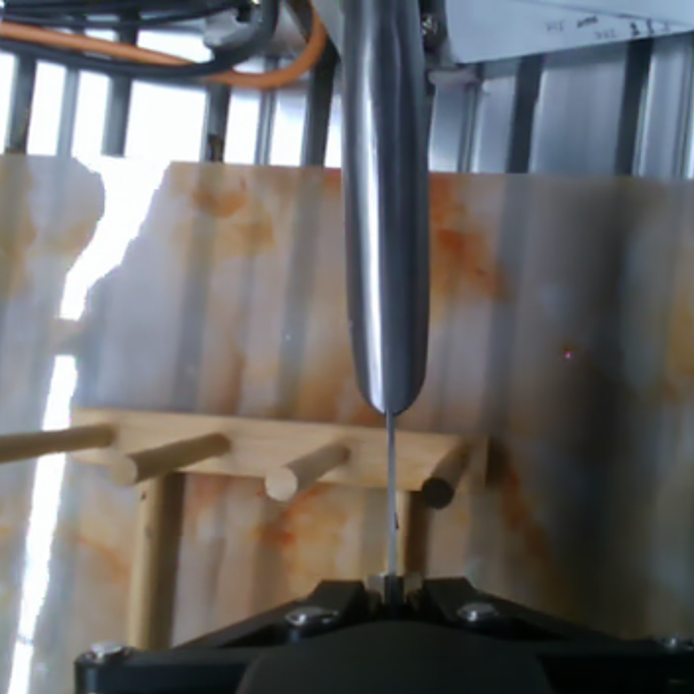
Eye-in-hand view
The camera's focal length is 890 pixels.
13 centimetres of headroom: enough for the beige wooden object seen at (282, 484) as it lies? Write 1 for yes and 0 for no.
1
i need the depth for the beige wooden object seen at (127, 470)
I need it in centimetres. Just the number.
25.2
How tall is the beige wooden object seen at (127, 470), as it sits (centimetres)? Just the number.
9.6
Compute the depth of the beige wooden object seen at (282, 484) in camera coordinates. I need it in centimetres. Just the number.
24.2
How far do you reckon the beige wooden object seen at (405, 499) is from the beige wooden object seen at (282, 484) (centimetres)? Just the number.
10.2
